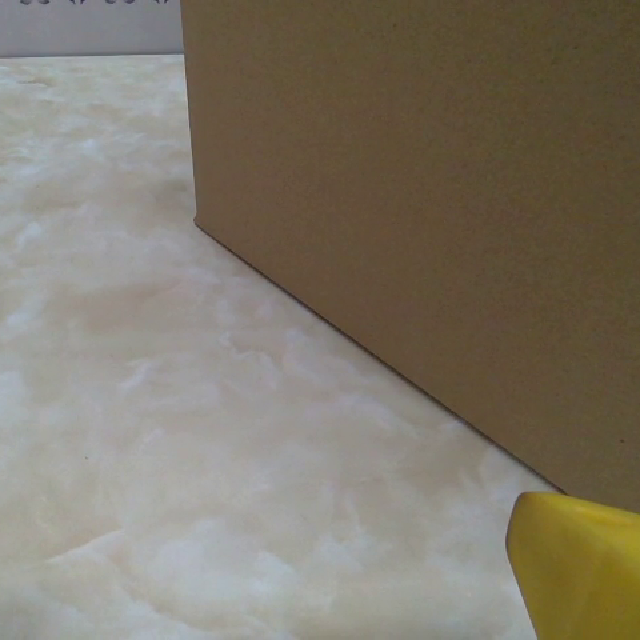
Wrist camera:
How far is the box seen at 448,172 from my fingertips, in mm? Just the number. 101
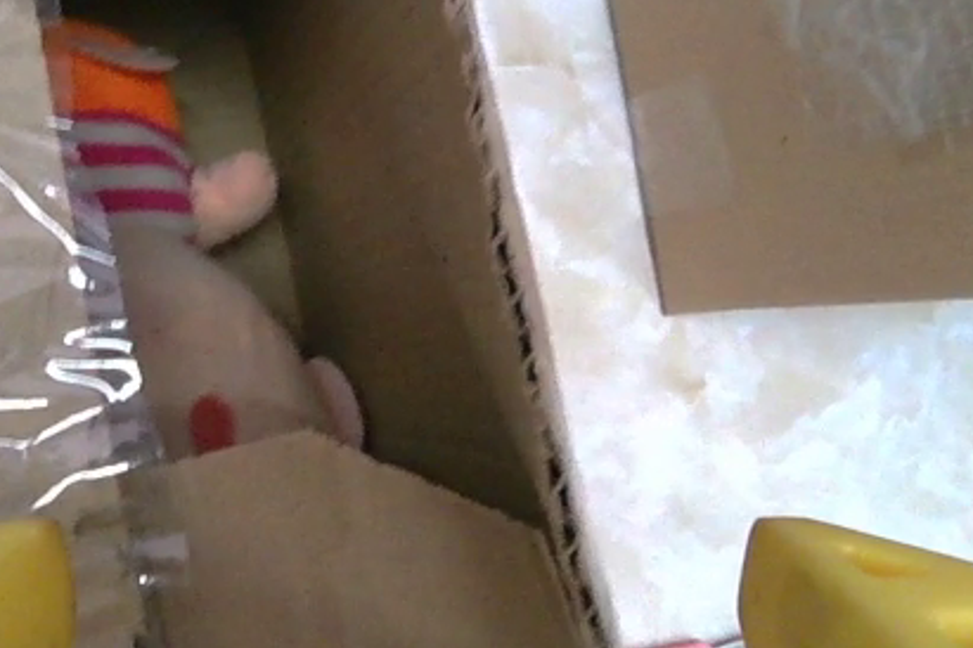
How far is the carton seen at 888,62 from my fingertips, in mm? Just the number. 210
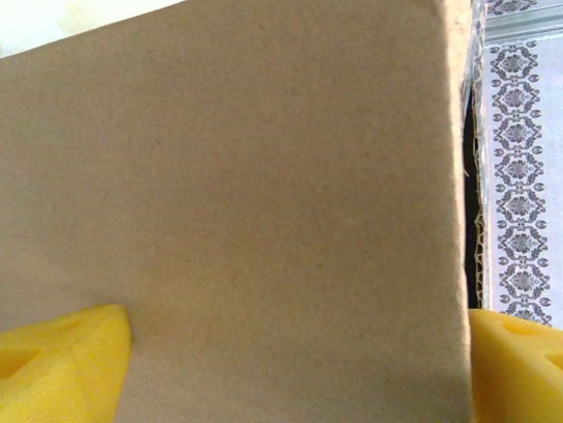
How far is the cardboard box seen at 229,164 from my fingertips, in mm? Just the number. 43
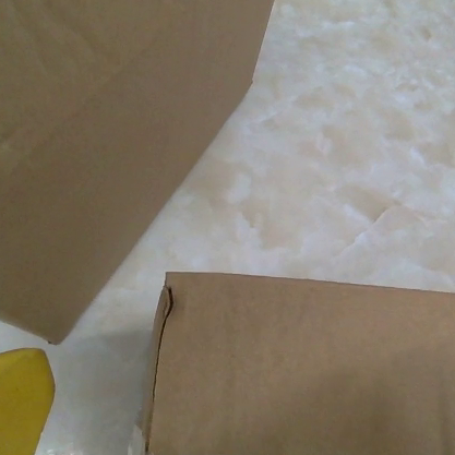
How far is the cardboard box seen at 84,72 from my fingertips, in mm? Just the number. 91
